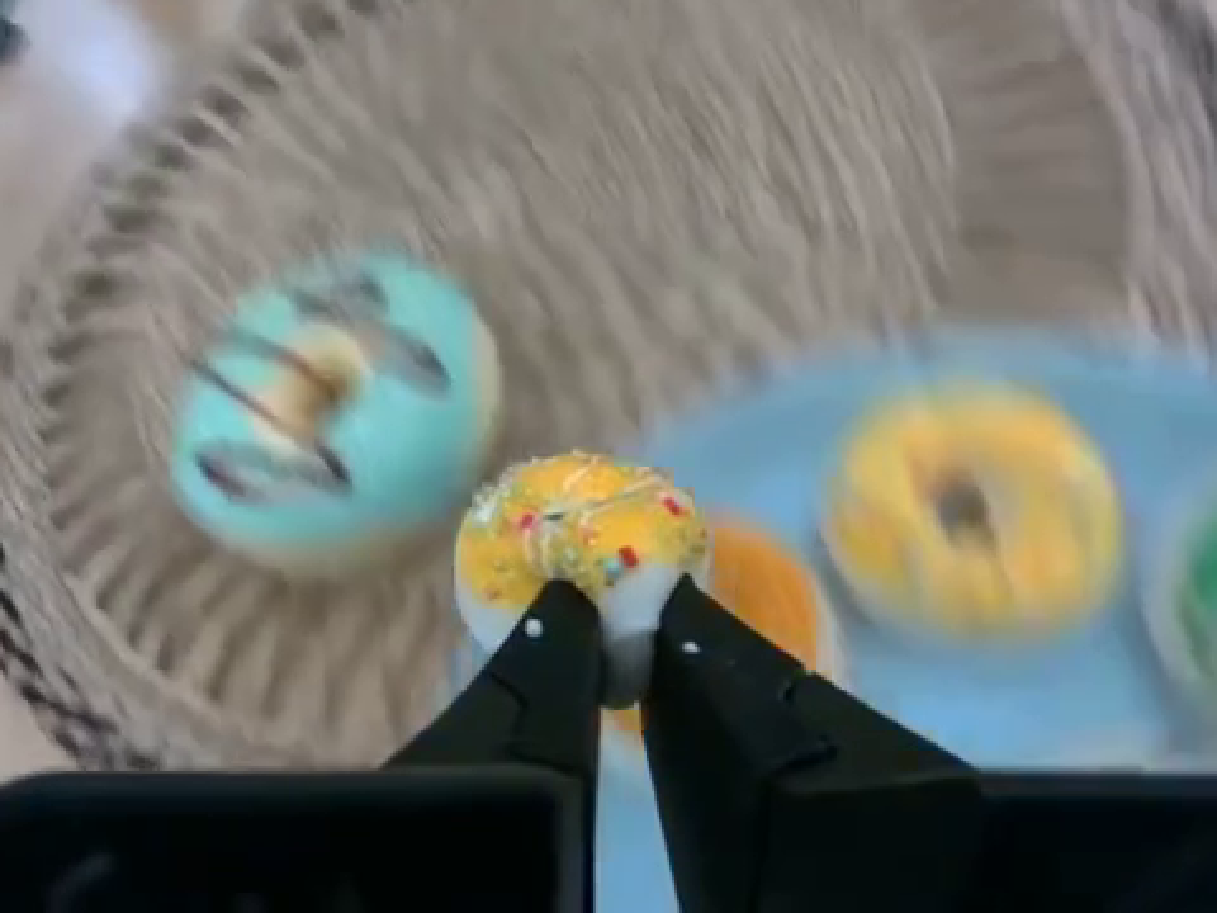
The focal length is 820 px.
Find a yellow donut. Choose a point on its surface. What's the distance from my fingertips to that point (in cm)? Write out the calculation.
Where the fingertips would meet: pixel (616, 601), depth ≈ 10.9 cm
Yellow donut: pixel (974, 518), depth ≈ 13.2 cm
Forward = object depth - fingertip depth = 13.2 - 10.9 = 2.3 cm
Right of the fingertips ≈ 6.1 cm
Down from the fingertips ≈ -0.9 cm
Distance = √(forward² + right² + down²) = √(2.3² + 6.1² + (-0.9)²) = 6.6 cm
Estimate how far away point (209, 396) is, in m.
0.190
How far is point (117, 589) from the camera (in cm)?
20.9
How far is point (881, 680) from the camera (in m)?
0.136
